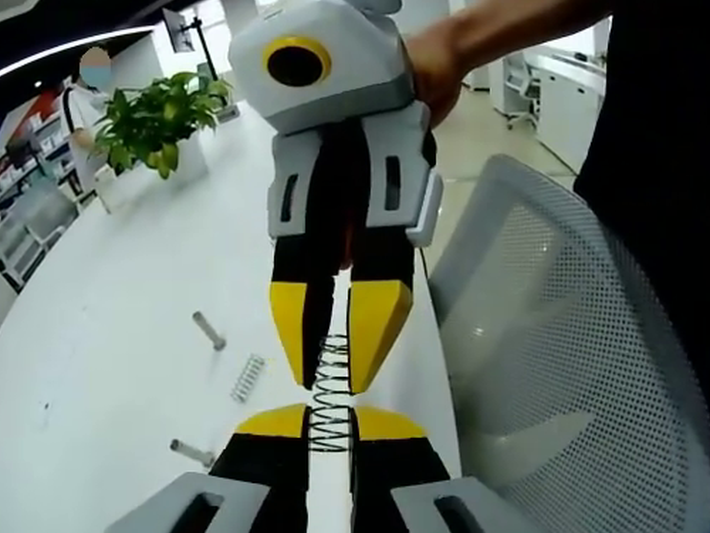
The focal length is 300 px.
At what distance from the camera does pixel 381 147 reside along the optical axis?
127 millimetres

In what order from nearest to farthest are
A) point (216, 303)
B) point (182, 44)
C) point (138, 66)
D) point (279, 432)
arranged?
point (279, 432), point (216, 303), point (182, 44), point (138, 66)

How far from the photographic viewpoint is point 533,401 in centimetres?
21.3

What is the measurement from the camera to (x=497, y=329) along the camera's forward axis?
27.7cm

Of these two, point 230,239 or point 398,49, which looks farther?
point 230,239

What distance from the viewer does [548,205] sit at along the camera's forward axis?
20.3cm

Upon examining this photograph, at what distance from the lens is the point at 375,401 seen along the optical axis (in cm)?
25.3

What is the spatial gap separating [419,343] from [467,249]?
0.356 feet

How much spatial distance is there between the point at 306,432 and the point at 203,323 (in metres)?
0.249

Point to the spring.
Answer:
[331, 391]

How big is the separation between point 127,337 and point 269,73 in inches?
16.88

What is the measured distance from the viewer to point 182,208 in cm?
60.6

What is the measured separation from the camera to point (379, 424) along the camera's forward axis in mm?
91

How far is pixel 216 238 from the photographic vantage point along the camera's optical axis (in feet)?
1.584

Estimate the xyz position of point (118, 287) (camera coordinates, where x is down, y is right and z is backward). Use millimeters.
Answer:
(39, -438, -433)

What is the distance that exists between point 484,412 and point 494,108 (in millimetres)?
3860

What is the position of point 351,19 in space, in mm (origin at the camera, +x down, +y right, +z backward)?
(-90, 1, -83)

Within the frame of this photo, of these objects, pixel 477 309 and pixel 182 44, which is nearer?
pixel 477 309
